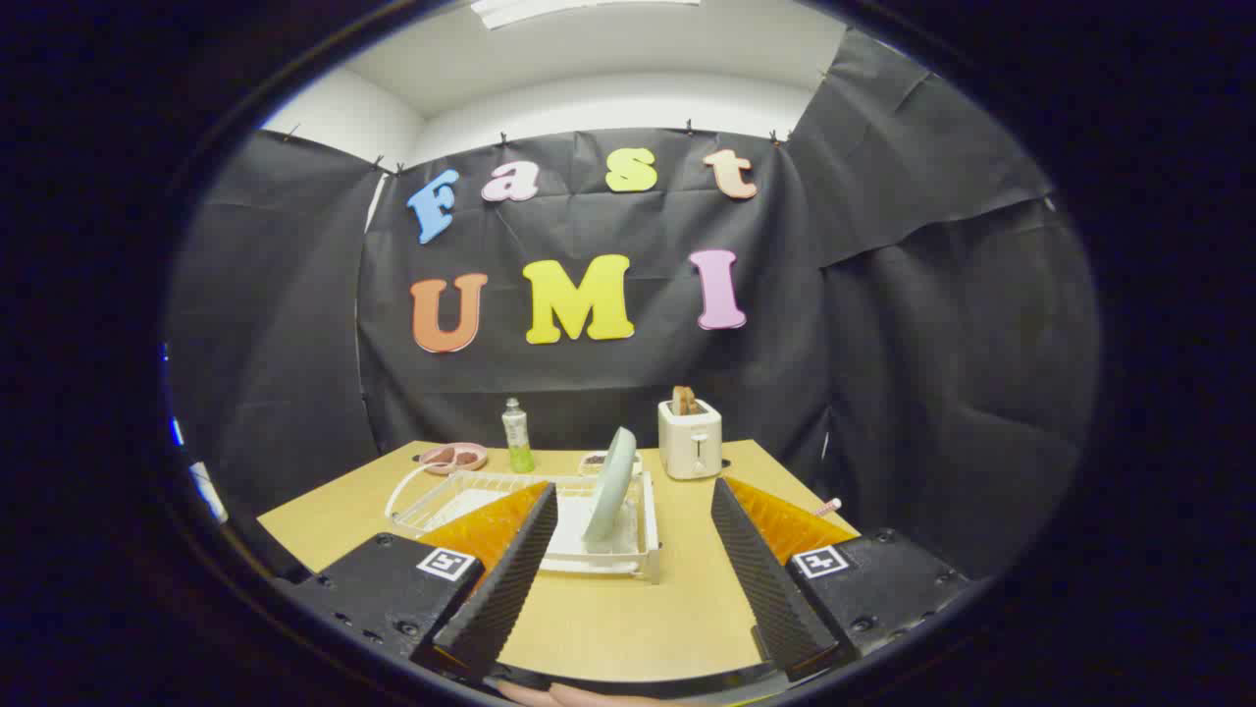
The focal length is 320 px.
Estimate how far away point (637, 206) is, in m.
0.985
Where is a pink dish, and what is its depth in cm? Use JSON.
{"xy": [453, 457], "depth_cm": 75.7}
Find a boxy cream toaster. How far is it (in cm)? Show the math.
Location: (690, 439)
Edge pixels: (660, 440), (721, 438)
Apparent span = √((721 - 660)² + (440 - 438)²) = 61 px
Real span ≈ 13.2 cm
Distance from the camera = focal length × real span / apparent span = 320 × 13.2 / 61 = 69.2 cm
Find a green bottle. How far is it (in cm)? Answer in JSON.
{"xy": [516, 436], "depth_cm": 72.1}
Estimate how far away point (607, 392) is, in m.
0.983
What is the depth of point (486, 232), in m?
0.944
